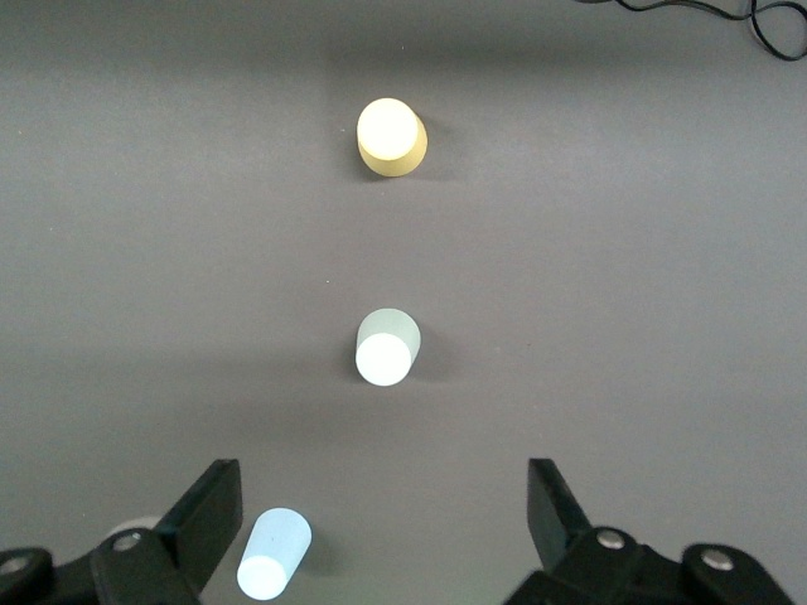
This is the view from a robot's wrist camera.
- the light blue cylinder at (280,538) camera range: 57.3 cm
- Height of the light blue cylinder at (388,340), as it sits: 8.7 cm
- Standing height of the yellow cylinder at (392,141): 8.5 cm
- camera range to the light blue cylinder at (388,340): 50.1 cm
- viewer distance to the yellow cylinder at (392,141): 45.9 cm
